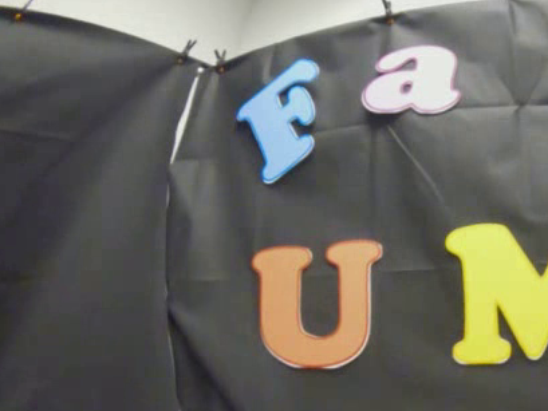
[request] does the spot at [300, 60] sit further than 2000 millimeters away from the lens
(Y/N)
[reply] N.
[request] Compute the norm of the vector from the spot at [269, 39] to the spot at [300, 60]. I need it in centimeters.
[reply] Looks like 30.0 centimeters.
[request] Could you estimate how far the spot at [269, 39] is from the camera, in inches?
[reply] Estimated at 57.4 inches.
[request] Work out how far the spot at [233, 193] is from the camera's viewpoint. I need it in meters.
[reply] Looks like 1.217 meters.
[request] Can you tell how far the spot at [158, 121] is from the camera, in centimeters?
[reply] About 131.4 centimeters from the camera.
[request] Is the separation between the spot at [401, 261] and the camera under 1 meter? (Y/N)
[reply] Y.
